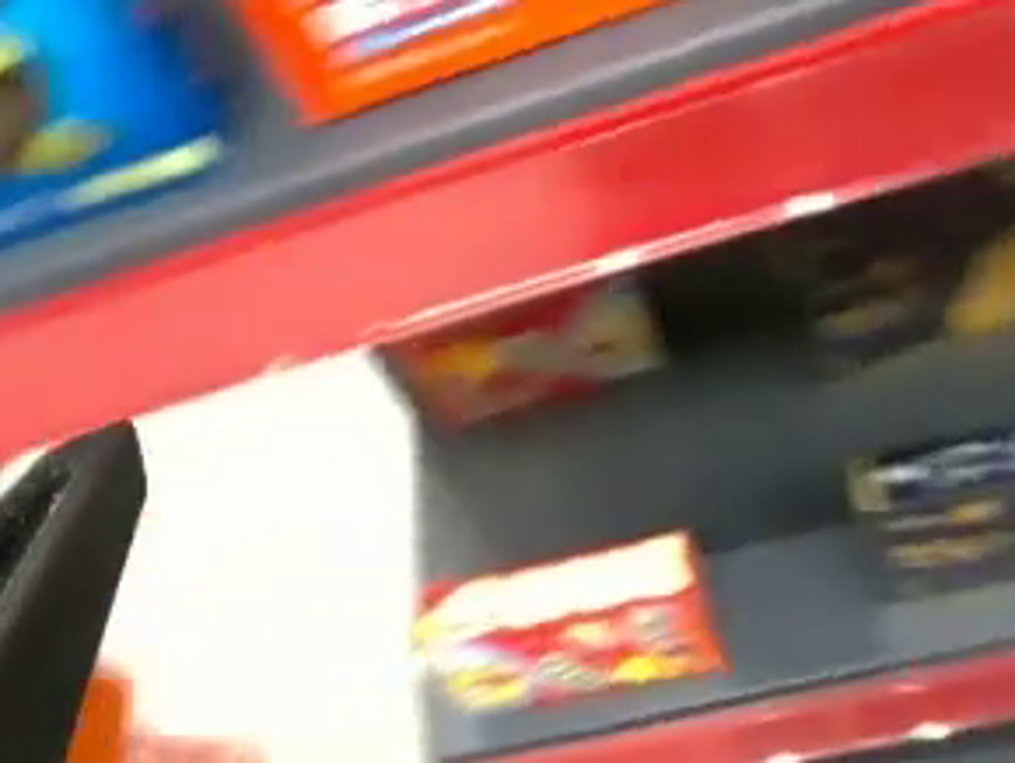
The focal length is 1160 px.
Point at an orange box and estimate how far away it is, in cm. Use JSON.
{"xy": [554, 631], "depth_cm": 66.2}
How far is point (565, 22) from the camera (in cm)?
29.6
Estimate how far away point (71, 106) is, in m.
0.295
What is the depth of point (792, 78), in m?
0.274
